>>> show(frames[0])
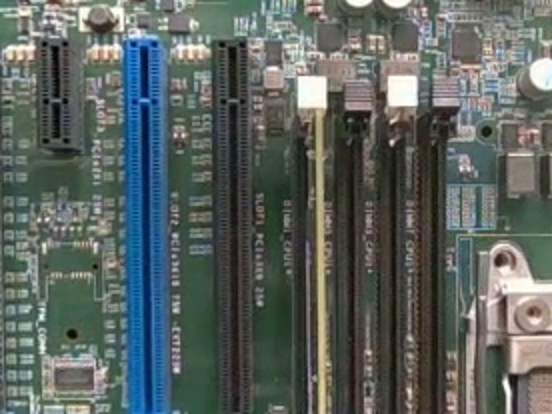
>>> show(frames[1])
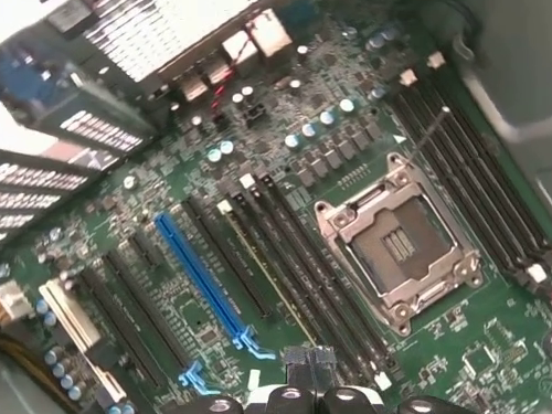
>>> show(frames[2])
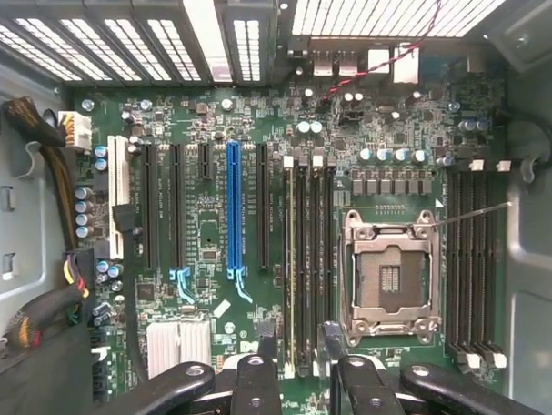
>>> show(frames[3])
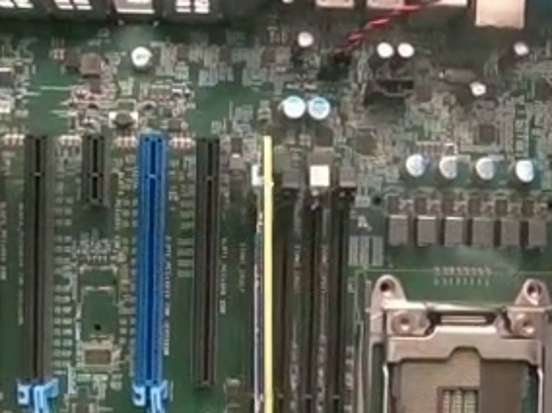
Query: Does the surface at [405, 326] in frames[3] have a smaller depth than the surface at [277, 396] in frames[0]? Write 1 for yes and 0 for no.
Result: 0
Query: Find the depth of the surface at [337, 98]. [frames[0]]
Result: 19.0 centimeters
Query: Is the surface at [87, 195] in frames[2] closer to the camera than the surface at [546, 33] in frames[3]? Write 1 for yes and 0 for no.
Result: 1
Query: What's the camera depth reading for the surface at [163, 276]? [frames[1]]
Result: 28.1 centimeters
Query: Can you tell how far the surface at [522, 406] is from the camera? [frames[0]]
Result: 19.2 centimeters
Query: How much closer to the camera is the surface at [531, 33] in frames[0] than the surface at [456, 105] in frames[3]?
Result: 9.7 centimeters
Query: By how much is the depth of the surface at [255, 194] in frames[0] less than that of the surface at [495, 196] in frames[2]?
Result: 7.7 centimeters
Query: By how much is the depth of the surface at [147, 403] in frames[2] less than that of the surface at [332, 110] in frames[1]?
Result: 19.7 centimeters
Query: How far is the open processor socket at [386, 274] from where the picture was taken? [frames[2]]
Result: 26.6 centimeters
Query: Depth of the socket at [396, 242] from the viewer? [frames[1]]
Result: 27.6 centimeters
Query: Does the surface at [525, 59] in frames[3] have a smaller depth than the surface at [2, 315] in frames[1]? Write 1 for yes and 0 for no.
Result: 0
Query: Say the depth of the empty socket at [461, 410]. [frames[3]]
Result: 28.6 centimeters
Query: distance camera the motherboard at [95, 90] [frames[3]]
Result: 28.2 centimeters
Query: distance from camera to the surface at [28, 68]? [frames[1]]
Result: 16.0 centimeters
